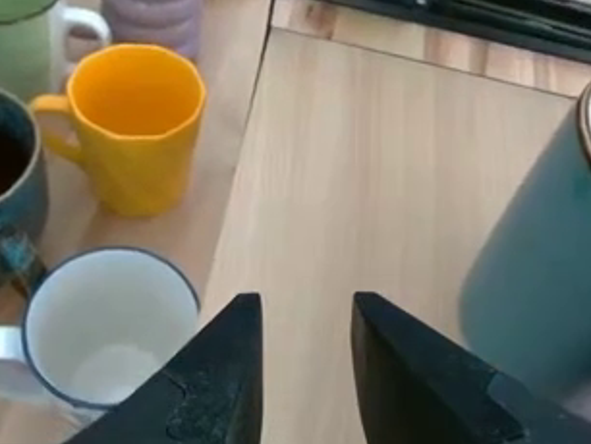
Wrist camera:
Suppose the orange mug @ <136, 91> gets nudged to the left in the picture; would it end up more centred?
no

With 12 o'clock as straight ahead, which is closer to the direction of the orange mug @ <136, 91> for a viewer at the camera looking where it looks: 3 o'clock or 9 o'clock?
9 o'clock

